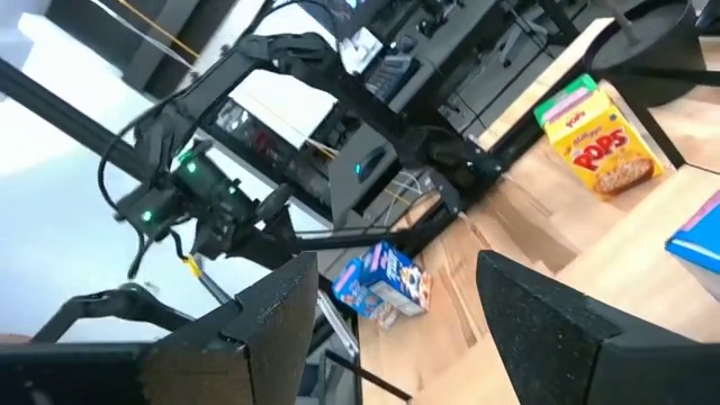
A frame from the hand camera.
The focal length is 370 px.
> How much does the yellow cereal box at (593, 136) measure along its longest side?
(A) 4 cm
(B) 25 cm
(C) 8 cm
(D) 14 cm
D
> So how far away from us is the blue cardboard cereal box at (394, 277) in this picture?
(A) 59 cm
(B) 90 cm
A
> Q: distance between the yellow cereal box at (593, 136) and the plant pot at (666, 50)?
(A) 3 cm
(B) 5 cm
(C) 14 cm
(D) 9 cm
C
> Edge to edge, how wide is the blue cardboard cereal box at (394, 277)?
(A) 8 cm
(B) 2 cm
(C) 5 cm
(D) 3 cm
A
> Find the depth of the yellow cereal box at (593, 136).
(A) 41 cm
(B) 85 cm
A
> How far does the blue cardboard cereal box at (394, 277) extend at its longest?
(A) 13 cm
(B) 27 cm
A
